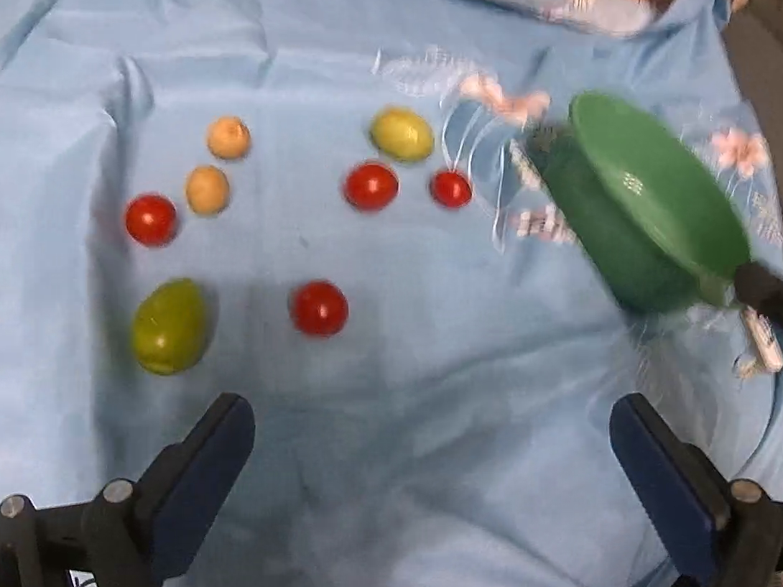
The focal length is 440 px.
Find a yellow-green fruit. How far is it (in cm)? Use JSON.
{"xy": [401, 133], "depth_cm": 29.0}
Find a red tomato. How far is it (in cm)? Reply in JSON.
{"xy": [150, 215], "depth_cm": 18.3}
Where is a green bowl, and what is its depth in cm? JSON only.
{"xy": [609, 188], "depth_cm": 25.8}
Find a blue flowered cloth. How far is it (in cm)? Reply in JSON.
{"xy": [429, 516], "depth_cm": 16.4}
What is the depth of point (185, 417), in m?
0.159
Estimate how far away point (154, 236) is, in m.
0.186
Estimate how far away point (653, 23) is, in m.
0.605
